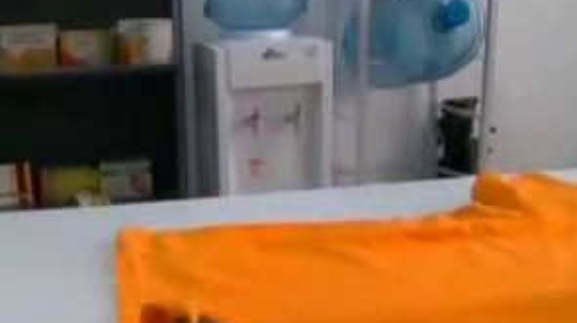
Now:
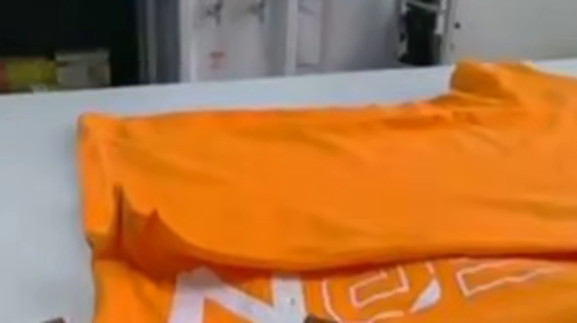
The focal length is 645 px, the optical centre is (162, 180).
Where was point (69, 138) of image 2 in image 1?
[108, 251]
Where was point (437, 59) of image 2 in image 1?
[473, 163]
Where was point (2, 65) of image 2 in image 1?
[49, 174]
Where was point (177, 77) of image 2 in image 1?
[216, 185]
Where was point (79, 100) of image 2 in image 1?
[118, 214]
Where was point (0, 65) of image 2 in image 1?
[48, 174]
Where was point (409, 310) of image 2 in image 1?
out of view
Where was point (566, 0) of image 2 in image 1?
out of view
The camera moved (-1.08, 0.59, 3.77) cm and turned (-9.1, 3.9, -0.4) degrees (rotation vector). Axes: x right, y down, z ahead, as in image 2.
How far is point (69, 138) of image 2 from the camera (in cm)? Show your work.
In image 1: (108, 251)
Lens distortion: small
With the camera's turn undone = (108, 251) rotated by (9.1, -3.9, 0.4) degrees = (64, 148)
Parallax in y = 148 − 138 = 10 px
Pixels from centre = 148 − 180 = -32 px
Depth = (focal length × move down − pixels from centre × move ahead) / parallax = (645 × 0.59 − (-32) × 3.77) / 10 = (380.55 − (-120.64)) / 10 = 501.19 / 10 = 50.1 cm
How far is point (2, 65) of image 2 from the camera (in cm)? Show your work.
In image 1: (49, 174)
Lens distortion: small
With the camera's turn undone = (49, 174) rotated by (9.1, -3.9, 0.4) degrees = (1, 69)
Parallax in y = 69 − 65 = 4 px, too small to triangulate
Depth by eye ≈ 177.9 cm
